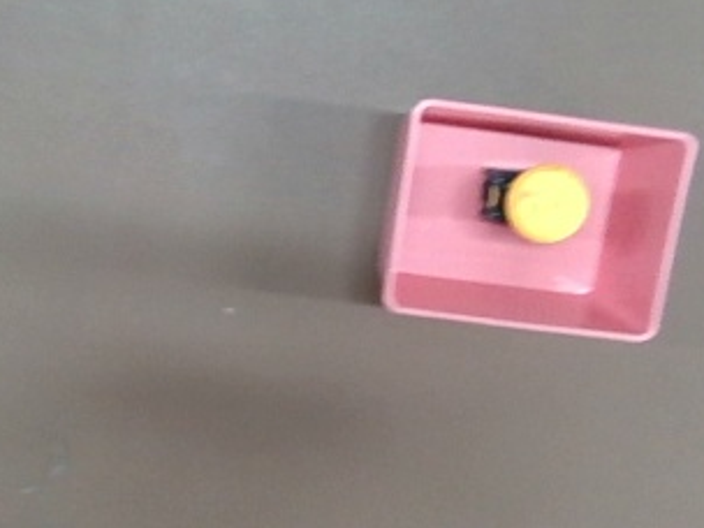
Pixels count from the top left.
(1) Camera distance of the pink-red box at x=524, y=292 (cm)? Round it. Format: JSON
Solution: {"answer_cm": 54}
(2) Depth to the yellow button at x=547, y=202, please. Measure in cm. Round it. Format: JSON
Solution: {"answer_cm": 46}
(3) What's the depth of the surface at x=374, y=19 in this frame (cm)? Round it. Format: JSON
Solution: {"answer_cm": 51}
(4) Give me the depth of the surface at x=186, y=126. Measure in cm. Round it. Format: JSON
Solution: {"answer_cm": 50}
